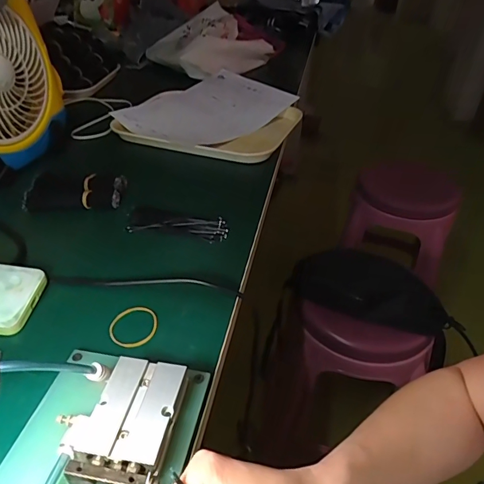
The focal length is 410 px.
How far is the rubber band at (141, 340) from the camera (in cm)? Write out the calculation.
Edge pixels: (108, 326), (158, 326)
Actual size ≈ 4.6 cm
Apparent size = 158 - 108 = 50 px
Depth = focal length · actual size / apparent size = 410 · 4.6 / 50 = 37.7 cm
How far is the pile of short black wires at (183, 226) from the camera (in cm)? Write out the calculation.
Edge pixels: (128, 218), (229, 230)
Actual size ≈ 12.4 cm
Apparent size = √((229 - 128)² + (230 - 218)²) = 102 px
Depth = focal length · actual size / apparent size = 410 · 12.4 / 102 = 49.8 cm
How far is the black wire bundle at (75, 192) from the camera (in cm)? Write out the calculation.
Edge pixels: (25, 193), (125, 189)
Actual size ≈ 13.3 cm
Apparent size = √((125 - 25)² + (193 - 189)²) = 100 px
Depth = focal length · actual size / apparent size = 410 · 13.3 / 100 = 54.5 cm
